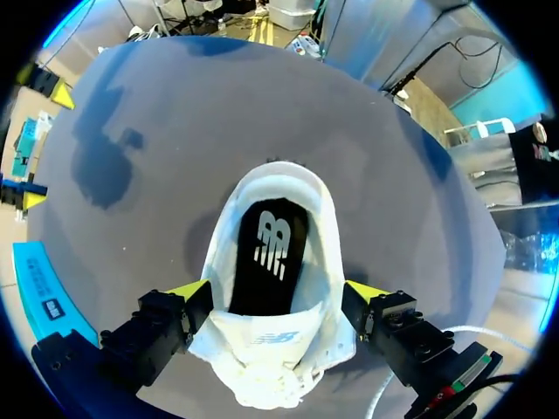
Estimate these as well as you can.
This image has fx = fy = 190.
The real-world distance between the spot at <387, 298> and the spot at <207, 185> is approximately 20.1cm.
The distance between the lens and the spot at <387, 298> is 6.9cm.
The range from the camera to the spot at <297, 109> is 21.3cm.
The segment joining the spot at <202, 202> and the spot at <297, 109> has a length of 16.7cm.
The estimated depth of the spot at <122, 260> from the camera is 18.8cm.
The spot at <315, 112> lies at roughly 21.4cm from the camera.
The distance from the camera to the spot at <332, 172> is 20.9cm.
